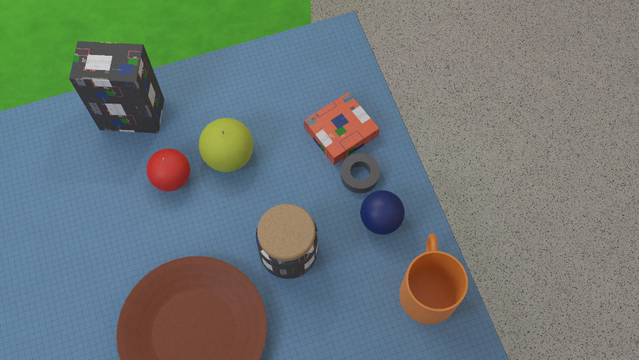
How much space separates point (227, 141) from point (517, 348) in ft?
3.420

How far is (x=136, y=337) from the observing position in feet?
3.352

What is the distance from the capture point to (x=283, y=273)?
1.041 metres

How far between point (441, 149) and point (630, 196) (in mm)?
516

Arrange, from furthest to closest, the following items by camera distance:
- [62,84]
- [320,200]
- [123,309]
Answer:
[62,84]
[320,200]
[123,309]

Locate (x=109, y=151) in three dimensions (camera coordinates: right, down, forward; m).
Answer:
(-0.338, -0.045, 1.152)

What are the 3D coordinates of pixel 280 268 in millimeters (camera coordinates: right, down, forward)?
(-55, 125, 1016)

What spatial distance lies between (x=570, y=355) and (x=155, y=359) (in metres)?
1.140

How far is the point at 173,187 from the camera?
1.090 meters

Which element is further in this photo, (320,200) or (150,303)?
(320,200)

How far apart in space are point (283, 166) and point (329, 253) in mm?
161

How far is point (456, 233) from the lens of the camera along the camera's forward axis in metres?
1.881

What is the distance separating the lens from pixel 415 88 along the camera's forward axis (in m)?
2.056

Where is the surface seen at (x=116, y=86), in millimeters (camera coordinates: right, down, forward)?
(-292, -135, 1032)

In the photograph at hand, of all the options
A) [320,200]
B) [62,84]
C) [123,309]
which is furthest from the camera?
[62,84]

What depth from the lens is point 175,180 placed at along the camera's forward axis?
1.082 metres

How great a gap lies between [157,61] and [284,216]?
31.84 inches

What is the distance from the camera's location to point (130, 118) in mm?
1121

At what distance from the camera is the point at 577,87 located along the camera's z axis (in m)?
2.060

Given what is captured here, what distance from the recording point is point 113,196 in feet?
3.677

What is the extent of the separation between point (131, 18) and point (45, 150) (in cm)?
46.3

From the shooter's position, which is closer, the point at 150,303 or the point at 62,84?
the point at 150,303
